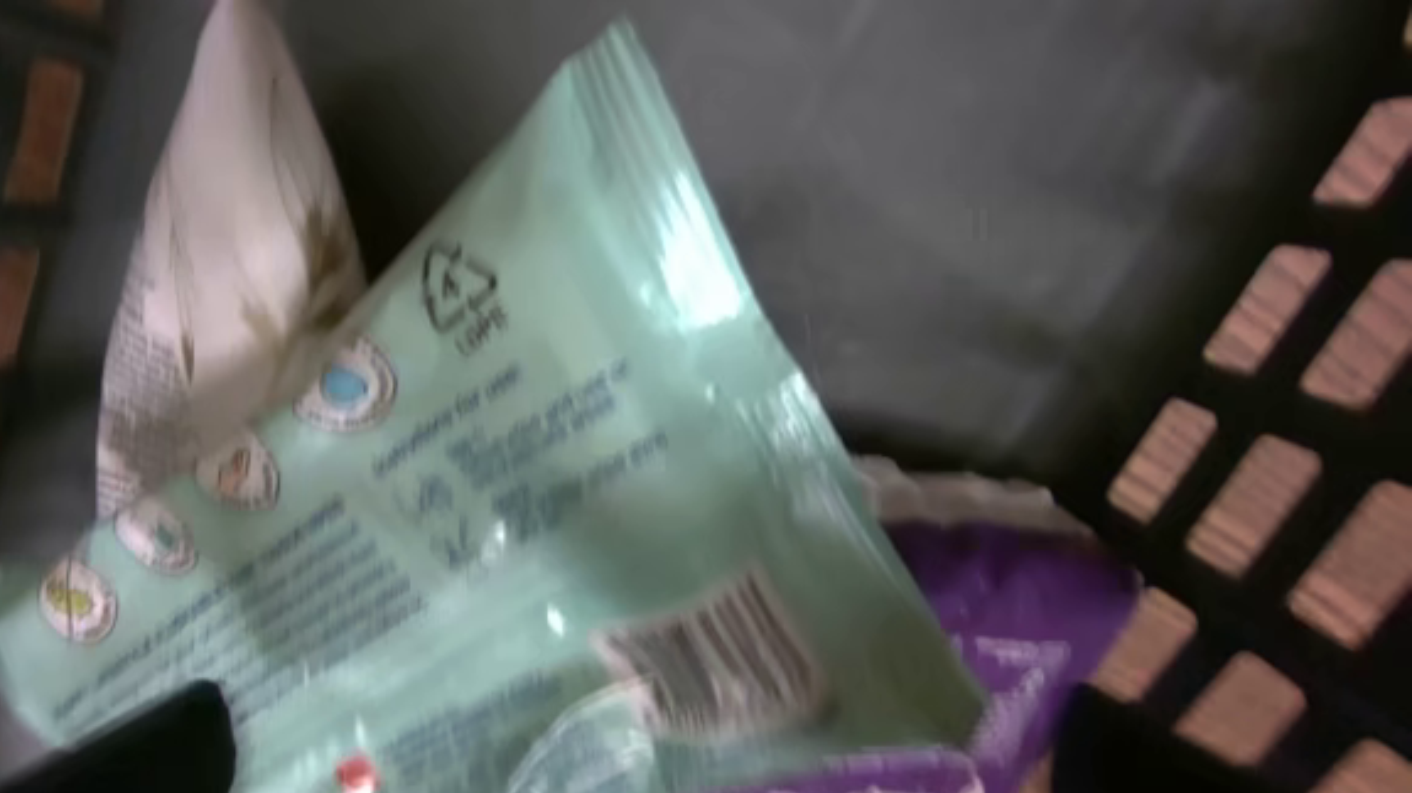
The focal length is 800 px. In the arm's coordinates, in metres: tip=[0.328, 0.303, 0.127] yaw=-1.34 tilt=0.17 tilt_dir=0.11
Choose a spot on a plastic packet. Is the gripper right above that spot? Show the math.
Plastic packet: pixel (524, 578)
Where the gripper would land: (621, 723)
Error right in the picture ≈ -0.012 m
Error up in the picture ≈ 0.017 m
Picture right, in the arm's axes = (cos(yaw), sin(yaw)) = (cos(-1.34), sin(-1.34)) = (0.229, -0.973)
Picture up, in the arm's axes = (-sin(yaw), cos(yaw)) = (0.973, 0.229)
Move = error right * picture right + error up * picture up = -0.012 * (0.229, -0.973) + 0.017 * (0.973, 0.229) = (0.014, 0.016) m
New position = tip + move = (0.328, 0.303) + (0.014, 0.016) = (0.342, 0.319) m
Distance to move = sqrt(0.014^2 + 0.016^2) = 0.021 m
Lined up (within 0.02 m)? 0.021 >= 0.02, so no
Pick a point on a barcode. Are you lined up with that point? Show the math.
Barcode: pixel (720, 664)
Where the gripper would land: (621, 723)
Error right in the picture ≈ 0.011 m
Error up in the picture ≈ 0.011 m
Picture right, in the arm's axes = (cos(yaw), sin(yaw)) = (cos(-1.34), sin(-1.34)) = (0.229, -0.973)
Picture up, in the arm's axes = (-sin(yaw), cos(yaw)) = (0.973, 0.229)
Move = error right * picture right + error up * picture up = 0.011 * (0.229, -0.973) + 0.011 * (0.973, 0.229) = (0.013, -0.008) m
New position = tip + move = (0.328, 0.303) + (0.013, -0.008) = (0.341, 0.295) m
Distance to move = sqrt(0.013^2 + (-0.008)^2) = 0.015 m
Lined up (within 0.02 m)? 0.015 < 0.02, so yes
